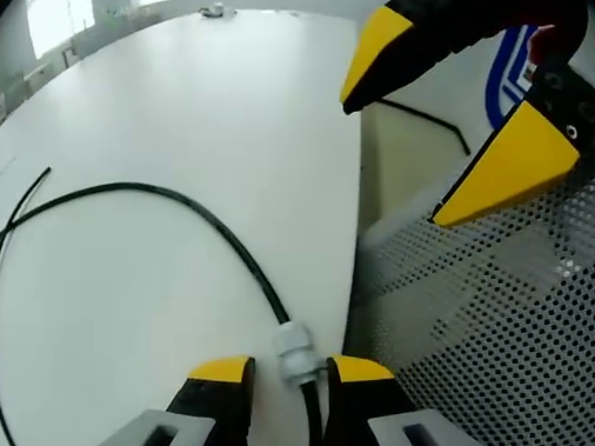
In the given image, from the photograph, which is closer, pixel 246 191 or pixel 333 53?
pixel 246 191

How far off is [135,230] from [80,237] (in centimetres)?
5.7

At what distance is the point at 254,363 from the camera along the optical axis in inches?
4.28

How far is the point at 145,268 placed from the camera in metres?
0.136

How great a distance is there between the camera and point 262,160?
0.669 ft

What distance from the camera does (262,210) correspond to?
0.173m

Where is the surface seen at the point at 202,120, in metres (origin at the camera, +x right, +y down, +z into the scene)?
(-0.099, -0.112, 0.238)

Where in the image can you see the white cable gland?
(295, 354)

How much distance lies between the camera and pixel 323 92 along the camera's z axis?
0.304 m

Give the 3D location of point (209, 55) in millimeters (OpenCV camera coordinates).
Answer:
(-168, -338, 393)

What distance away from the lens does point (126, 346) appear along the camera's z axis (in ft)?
0.346

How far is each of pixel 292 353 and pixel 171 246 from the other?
0.102 meters

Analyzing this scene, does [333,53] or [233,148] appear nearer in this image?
[233,148]

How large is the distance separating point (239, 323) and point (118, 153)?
0.697 ft

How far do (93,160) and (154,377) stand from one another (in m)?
0.228

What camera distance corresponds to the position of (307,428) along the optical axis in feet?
0.307

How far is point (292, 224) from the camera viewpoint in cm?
16.8

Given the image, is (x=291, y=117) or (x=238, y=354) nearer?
(x=238, y=354)
